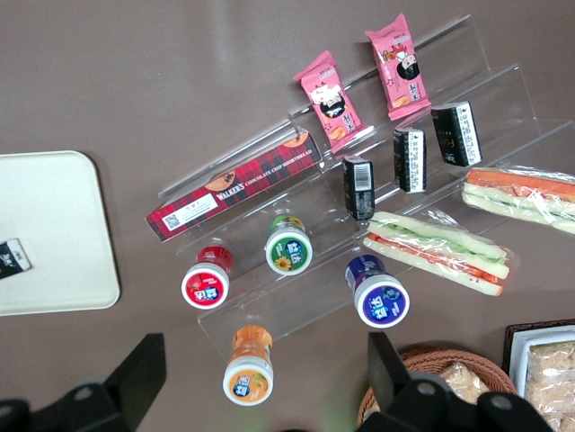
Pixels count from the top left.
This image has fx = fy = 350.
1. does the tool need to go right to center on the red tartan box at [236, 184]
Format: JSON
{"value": false}
